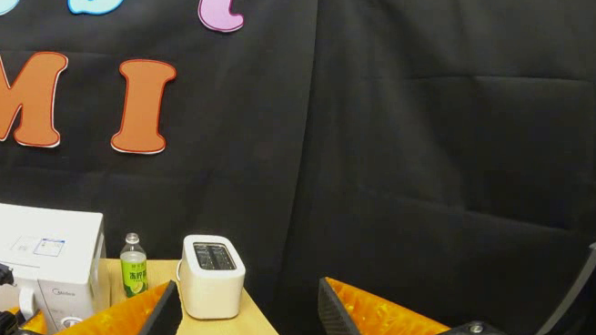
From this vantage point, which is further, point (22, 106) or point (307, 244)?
point (307, 244)

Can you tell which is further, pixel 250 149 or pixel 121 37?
pixel 250 149

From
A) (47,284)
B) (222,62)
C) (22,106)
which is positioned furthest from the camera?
(222,62)

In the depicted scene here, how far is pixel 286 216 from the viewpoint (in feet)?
3.648

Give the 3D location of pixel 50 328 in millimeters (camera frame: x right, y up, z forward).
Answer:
(-351, -290, 247)

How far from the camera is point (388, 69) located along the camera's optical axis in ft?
2.766

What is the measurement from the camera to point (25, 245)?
31.5cm

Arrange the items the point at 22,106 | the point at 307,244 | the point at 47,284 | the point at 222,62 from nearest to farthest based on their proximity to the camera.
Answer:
1. the point at 47,284
2. the point at 22,106
3. the point at 222,62
4. the point at 307,244

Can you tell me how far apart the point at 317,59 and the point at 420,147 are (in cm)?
57.1

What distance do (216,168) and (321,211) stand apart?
0.400 m

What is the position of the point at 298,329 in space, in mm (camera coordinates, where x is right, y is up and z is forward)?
(34, -731, 996)

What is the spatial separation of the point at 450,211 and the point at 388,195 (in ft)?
0.672

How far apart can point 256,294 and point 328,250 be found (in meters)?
0.424

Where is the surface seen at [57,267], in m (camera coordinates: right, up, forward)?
(-0.345, -0.179, 0.295)

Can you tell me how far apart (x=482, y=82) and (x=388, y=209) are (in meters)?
0.487

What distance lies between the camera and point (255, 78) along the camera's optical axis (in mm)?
926

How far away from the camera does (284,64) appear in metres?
0.973

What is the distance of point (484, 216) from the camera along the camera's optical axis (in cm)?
61.6

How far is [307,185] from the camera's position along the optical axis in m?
1.069

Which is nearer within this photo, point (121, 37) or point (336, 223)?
point (121, 37)

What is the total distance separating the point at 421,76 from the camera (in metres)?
0.759

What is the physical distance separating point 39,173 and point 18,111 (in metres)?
0.220

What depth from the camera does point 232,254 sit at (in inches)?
25.33
